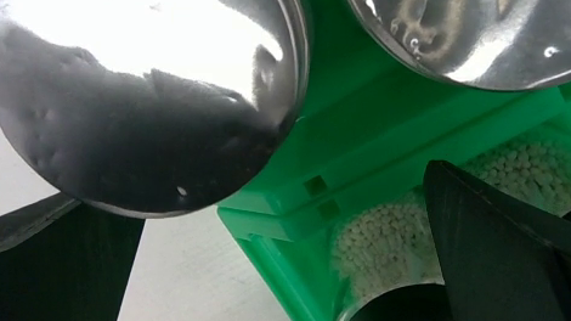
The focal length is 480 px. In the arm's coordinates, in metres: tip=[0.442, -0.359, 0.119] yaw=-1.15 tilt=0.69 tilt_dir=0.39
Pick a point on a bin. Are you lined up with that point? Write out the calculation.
Bin: at (275, 218)
Spot straight below the gripper: (288, 150)
Error right in the picture ≈ -0.005 m
Error up in the picture ≈ -0.023 m
Picture right, in the arm's axes = (cos(yaw), sin(yaw)) = (cos(-1.15), sin(-1.15)) = (0.408, -0.913)
Picture up, in the arm's axes = (-sin(yaw), cos(yaw)) = (0.913, 0.408)
Move = error right × picture right + error up × picture up = -0.005 × (0.408, -0.913) + (-0.023) × (0.913, 0.408) = (-0.023, -0.005) m
New position = tip + move = (0.442, -0.359) + (-0.023, -0.005) = (0.419, -0.364) m
Distance to move = √((-0.023)² + (-0.005)²) = 0.024 m
Lined up (within 0.02 m)? 0.024 ≥ 0.02, so no
